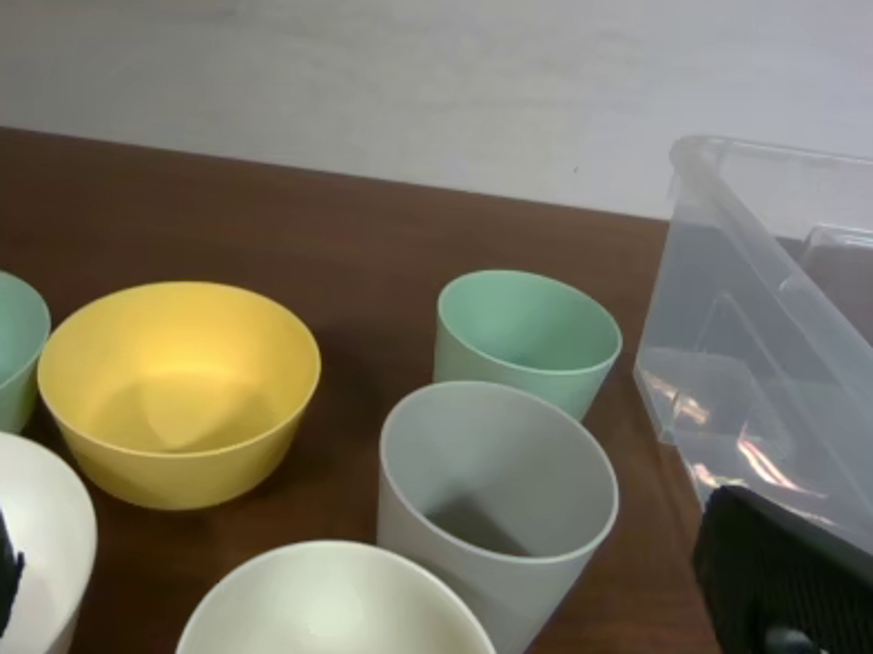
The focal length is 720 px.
Give your best guess for how wide the bowl seen at 180,364 is. Answer in centimeters.
approx. 11.5 centimetres

Estimate the distance from the camera to the bowl seen at 180,364. Answer in centimeters.
approx. 36.9 centimetres

What's the camera depth reading for the container seen at 856,371? Answer in centimeters.
approx. 21.0 centimetres

